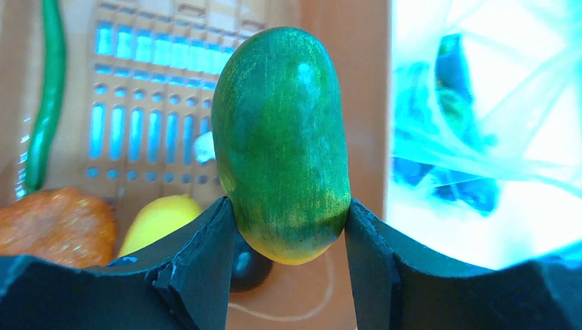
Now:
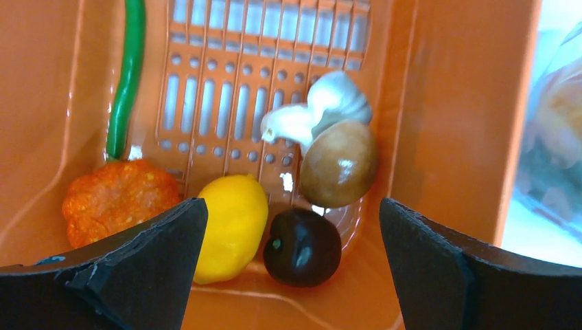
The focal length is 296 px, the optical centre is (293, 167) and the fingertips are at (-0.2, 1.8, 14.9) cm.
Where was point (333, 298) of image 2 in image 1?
[271, 296]
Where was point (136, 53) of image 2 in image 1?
[57, 84]
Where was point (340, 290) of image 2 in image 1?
[277, 288]
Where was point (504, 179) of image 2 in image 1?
[383, 175]
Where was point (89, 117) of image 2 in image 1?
[3, 149]
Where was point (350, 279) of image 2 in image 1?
[285, 278]
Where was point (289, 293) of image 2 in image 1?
[233, 299]
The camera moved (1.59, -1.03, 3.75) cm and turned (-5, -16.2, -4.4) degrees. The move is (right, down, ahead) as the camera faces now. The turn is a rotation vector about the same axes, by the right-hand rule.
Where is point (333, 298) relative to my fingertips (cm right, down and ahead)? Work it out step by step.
Same point in image 1: (271, 296)
Lens distortion: small
With the camera's turn undone = (271, 296) rotated by (5, 16.2, 4.4) degrees = (346, 269)
Shift in y = 269 - 298 = -29 px
Pixels from centre = 269 - 167 = 102 px
Depth = (focal length · move down - pixels from centre · move ahead) / shift = (296 · (-1.03) - 102 · 3.75) / (-29) = (-304.88 - 382.5) / (-29) = -687.38 / (-29) = 23.7 cm
Right of the camera = (x - centre x) · depth / focal length = (333 - 293) · 23.7 / 296 = 3.2 cm
Down from the camera = (y - centre y) · depth / focal length = (298 - 167) · 23.7 / 296 = 10.5 cm
From the fingertips = (right, down, depth) - fingertips = (3.2, 10.5, 23.7) - (-0.2, 1.8, 14.9) = (3.4, 8.7, 8.8) cm
Between the fingers? no
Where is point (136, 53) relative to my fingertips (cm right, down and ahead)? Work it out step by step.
Same point in image 1: (57, 84)
Lens distortion: small
With the camera's turn undone = (57, 84) rotated by (5, 16.2, 4.4) degrees = (173, 58)
Shift in x = 173 - 136 = 37 px
Pixels from centre = 173 - 293 = -120 px
Depth = (focal length · move right - pixels from centre · move ahead) / shift = (296 · 1.59 - (-120) · 3.75) / 37 = (470.64 - (-450)) / 37 = 920.64 / 37 = 24.9 cm
Right of the camera ≈ -13.4 cm
Down from the camera ≈ -9.7 cm
From the fingertips = (right, down, depth) - fingertips = (-13.4, -9.7, 24.9) - (-0.2, 1.8, 14.9) = (-13.2, -11.5, 10.0) cm
Between the fingers? no
